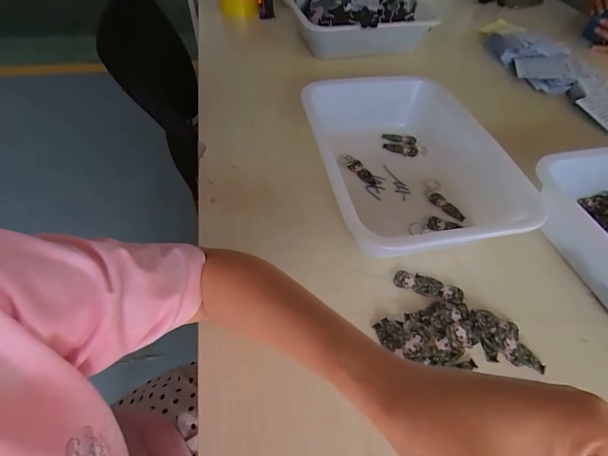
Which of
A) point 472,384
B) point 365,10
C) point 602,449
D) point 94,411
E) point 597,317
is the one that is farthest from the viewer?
point 365,10

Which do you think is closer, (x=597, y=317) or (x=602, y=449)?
(x=602, y=449)

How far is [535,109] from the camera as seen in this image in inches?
28.01

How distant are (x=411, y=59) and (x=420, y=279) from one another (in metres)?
0.66

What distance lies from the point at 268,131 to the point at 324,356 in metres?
1.11

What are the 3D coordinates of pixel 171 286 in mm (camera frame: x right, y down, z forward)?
(-107, 47, 256)

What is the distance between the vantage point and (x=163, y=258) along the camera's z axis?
0.27 meters

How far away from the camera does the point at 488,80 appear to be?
28.65 inches

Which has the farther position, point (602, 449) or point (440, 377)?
point (440, 377)

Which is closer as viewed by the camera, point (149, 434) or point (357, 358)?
point (357, 358)

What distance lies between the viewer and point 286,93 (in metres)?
1.00

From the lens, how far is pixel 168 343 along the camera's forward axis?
101.7cm

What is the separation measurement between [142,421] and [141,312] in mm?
276

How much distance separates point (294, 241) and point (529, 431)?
16.75 inches

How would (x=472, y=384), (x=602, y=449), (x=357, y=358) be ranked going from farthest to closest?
1. (x=357, y=358)
2. (x=472, y=384)
3. (x=602, y=449)

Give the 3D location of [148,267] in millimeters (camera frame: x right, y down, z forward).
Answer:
(-124, 32, 251)

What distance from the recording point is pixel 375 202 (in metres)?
0.48

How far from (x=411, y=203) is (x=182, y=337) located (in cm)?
86.8

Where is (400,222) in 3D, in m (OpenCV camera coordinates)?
(0.139, -0.009, 0.452)

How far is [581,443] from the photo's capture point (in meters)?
0.11

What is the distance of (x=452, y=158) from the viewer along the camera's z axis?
0.51m

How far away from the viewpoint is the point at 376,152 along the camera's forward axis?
21.47 inches

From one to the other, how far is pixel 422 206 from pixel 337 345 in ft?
1.14
